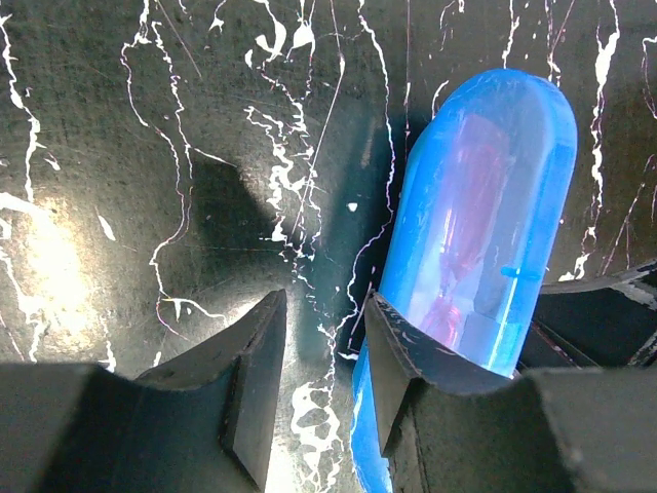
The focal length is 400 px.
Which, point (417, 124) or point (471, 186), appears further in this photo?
point (417, 124)

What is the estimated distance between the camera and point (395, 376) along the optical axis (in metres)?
0.086

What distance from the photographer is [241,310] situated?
17.8cm

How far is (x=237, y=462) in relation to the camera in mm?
75

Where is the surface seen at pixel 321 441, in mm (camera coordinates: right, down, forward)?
(-4, 101, 211)

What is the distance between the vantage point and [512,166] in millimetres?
137

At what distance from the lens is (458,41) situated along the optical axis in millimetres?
186

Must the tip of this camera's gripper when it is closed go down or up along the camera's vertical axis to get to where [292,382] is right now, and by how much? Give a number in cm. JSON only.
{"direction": "down", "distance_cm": 4.6}

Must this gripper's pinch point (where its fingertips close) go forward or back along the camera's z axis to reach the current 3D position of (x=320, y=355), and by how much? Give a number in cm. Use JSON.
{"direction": "forward", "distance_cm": 5.0}

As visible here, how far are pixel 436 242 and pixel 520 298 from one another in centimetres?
3.5

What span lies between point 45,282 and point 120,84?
79mm

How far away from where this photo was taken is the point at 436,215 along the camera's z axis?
154 millimetres

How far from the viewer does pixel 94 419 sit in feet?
0.117

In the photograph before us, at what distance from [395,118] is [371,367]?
0.113m

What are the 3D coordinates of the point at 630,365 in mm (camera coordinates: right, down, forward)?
(108, 41, 142)

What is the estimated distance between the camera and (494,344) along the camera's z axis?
140mm

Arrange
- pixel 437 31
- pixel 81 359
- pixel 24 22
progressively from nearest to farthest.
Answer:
pixel 24 22, pixel 81 359, pixel 437 31

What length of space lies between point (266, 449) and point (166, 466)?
0.065m

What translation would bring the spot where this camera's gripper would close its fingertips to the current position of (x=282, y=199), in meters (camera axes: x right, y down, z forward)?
(-0.018, -0.041, 0.024)

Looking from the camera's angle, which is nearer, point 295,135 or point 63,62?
point 63,62

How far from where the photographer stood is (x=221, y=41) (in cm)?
15.1

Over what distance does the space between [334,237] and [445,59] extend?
0.098m

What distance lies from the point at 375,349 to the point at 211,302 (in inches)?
3.24

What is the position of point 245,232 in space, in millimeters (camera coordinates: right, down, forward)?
(-36, -8, 171)

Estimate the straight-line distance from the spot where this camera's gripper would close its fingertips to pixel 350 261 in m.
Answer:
0.047

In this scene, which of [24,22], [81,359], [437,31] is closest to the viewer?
[24,22]

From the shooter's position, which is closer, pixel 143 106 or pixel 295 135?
pixel 143 106
